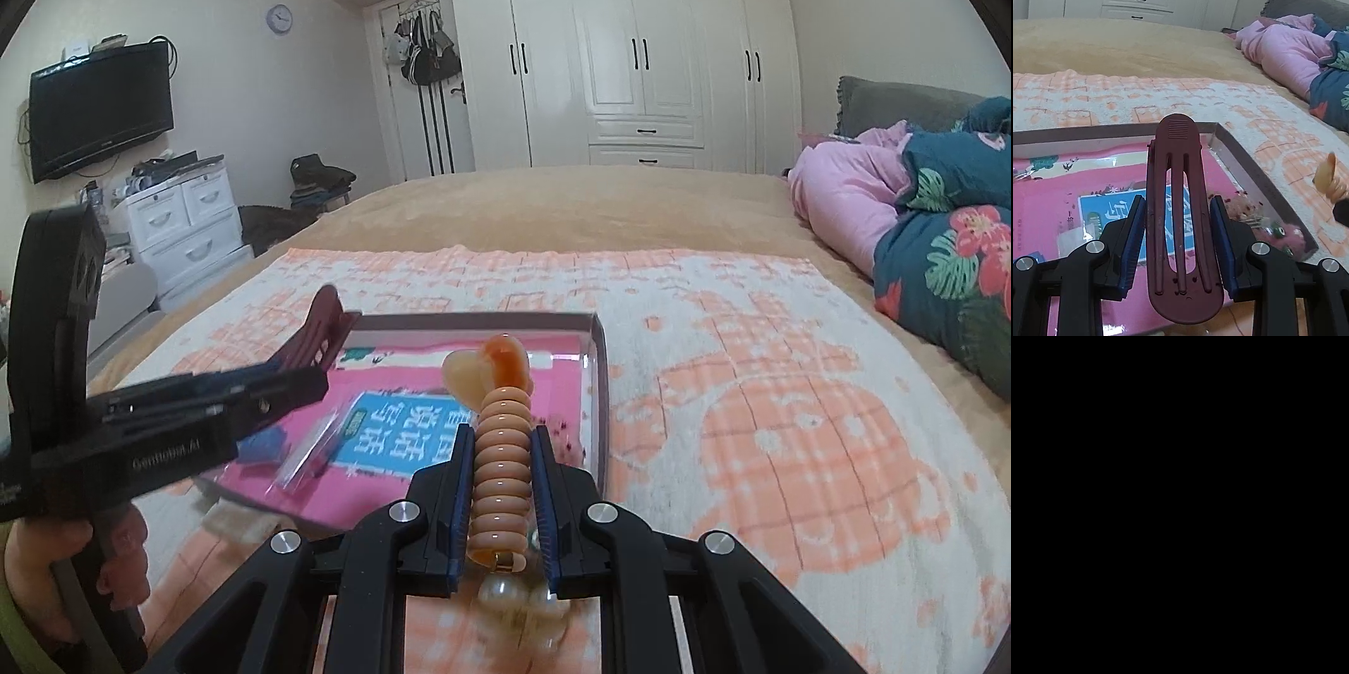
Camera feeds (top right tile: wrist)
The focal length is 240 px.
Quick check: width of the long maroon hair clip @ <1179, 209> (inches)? 1 in.
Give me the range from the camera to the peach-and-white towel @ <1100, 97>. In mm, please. 402 mm.
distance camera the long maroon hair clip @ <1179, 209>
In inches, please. 4 in.
